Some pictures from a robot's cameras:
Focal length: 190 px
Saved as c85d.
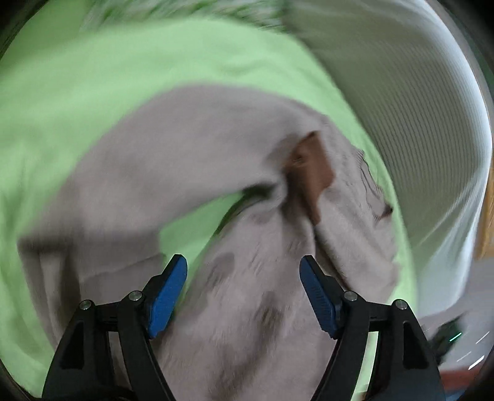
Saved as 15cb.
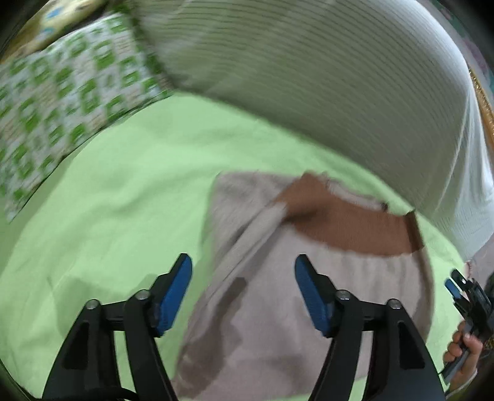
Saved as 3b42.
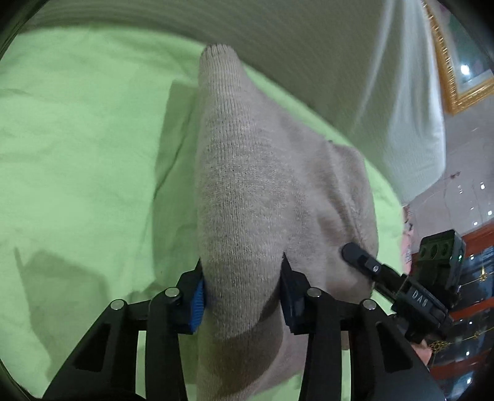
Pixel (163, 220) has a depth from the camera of 15.5 centimetres.
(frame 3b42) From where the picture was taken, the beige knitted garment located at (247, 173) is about 10.5 centimetres away.
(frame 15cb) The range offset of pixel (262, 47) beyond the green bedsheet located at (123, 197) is 4.5 centimetres.
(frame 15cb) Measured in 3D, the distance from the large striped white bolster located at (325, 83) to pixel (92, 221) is 37.1 centimetres.
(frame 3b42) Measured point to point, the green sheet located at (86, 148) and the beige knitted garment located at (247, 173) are 15.1 centimetres apart.
